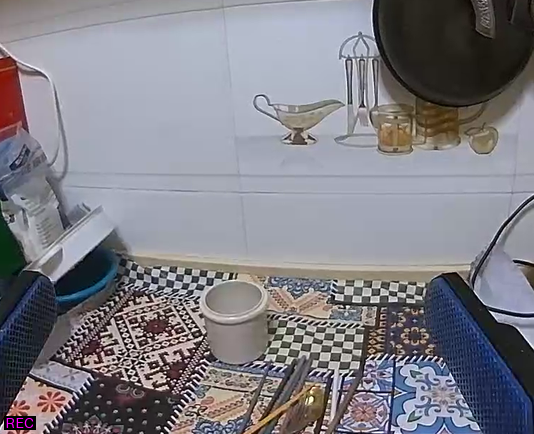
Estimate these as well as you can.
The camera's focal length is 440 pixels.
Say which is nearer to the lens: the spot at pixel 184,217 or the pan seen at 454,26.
It's the pan seen at 454,26.
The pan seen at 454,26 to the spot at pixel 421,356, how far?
Around 0.437 m, point to point.
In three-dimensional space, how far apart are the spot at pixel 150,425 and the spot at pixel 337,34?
Best guess: 0.574 m.
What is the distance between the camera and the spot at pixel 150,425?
0.493 m from the camera.
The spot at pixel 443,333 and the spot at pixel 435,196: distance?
About 0.590 m.
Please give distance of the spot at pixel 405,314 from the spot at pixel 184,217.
They're about 0.405 m apart.
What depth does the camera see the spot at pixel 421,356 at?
Depth: 0.572 m.
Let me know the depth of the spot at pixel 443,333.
About 0.105 m.
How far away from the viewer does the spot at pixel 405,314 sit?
0.657 m or so.
